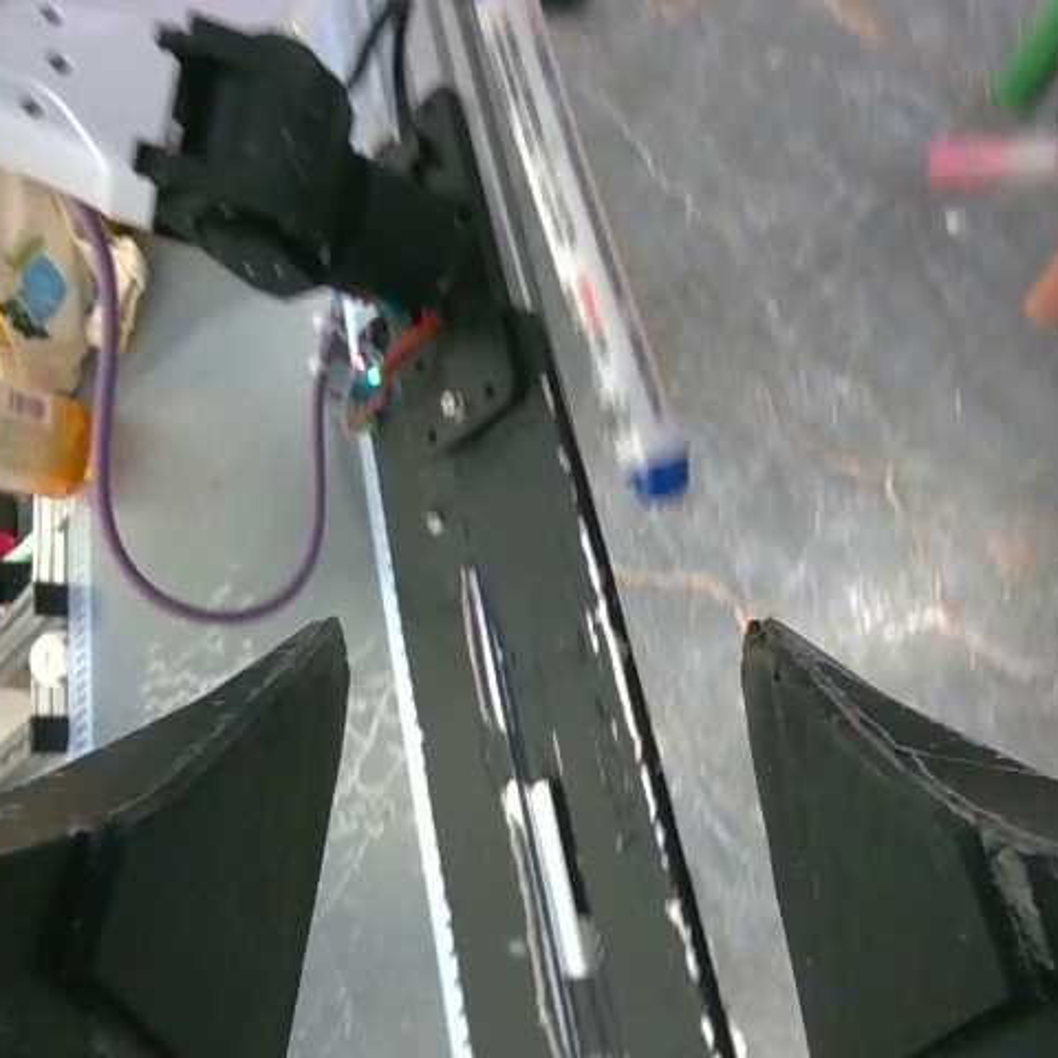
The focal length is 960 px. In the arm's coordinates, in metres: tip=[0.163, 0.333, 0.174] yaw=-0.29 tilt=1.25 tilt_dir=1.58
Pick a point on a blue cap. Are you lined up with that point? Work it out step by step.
Blue cap: at (660, 479)
Spot straight below the gripper: (948, 698)
Gap right in the picture ≈ 0.011 m (measured parallel to the ground, though from here the point appears left of the landing spot)
Gap up in the picture ≈ 0.027 m
Picture right, in the arm's axes = (cos(yaw), sin(yaw)) = (cos(-0.29), sin(-0.29)) = (0.958, -0.286)
Picture up, in the arm's axes = (-sin(yaw), cos(yaw)) = (0.286, 0.958)
Move = gap right × picture right + gap up × picture up = 0.011 × (0.958, -0.286) + 0.027 × (0.286, 0.958) = (0.018, 0.023) m
Goal = tip + move = (0.163, 0.333) + (0.018, 0.023) = (0.181, 0.356) m
Length of the move = √(0.018² + 0.023²) = 0.029 m
Lined up (within 0.02 m)? 0.029 ≥ 0.02, so no
